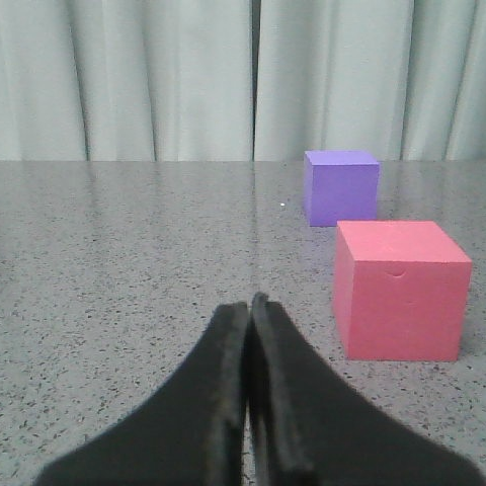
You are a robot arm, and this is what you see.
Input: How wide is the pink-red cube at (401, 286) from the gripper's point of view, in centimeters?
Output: approximately 7.5cm
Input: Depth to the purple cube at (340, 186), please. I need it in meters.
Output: approximately 0.450m
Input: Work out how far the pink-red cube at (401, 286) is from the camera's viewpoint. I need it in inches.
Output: approximately 10.0in
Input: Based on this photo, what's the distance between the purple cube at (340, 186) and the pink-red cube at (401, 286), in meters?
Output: approximately 0.208m
